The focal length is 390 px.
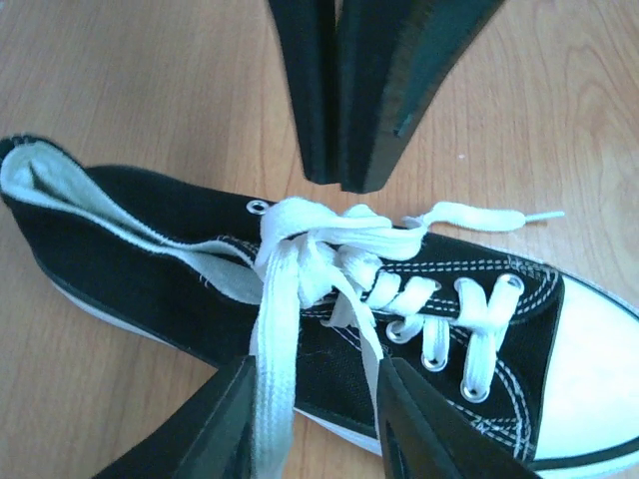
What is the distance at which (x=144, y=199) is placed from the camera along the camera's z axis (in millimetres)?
143

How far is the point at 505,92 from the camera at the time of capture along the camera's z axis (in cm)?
22.5

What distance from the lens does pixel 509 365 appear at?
13.4cm

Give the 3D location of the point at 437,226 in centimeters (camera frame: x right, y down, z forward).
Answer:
(6.1, -0.8, 19.4)

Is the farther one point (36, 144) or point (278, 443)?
point (36, 144)

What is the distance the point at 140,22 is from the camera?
0.226 meters

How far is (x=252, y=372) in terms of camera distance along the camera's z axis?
0.284 feet

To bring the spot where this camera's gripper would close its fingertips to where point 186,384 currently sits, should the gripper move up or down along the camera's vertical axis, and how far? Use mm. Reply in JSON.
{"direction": "down", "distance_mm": 25}

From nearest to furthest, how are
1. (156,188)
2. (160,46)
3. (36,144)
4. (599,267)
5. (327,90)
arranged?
(327,90) → (36,144) → (156,188) → (599,267) → (160,46)

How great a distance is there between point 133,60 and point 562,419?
10.27 inches

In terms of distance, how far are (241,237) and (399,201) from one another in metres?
0.092

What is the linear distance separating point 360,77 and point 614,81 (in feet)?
0.802

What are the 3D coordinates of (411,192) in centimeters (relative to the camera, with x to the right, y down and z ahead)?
(4.9, -2.5, 19.9)

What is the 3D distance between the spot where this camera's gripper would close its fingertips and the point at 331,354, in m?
0.045

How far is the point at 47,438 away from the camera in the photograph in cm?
15.2

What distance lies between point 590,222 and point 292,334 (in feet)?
0.609

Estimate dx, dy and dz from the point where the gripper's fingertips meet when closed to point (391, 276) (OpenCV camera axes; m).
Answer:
(0.024, -0.023, 0.032)

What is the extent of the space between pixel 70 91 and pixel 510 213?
240mm

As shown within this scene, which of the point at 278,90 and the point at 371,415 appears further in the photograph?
the point at 278,90

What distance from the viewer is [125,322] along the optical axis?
146 mm

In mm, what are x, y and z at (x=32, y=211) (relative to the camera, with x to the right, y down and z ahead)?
(-90, -10, 122)

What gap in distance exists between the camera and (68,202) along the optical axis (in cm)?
13.6

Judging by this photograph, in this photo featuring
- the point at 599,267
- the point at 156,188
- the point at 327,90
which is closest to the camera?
the point at 327,90

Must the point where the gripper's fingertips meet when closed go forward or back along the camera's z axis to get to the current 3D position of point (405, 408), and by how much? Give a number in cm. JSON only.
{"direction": "back", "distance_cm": 2.0}

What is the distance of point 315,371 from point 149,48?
0.200 metres

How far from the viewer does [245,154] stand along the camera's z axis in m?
0.200

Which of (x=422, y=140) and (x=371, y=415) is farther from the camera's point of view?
(x=422, y=140)
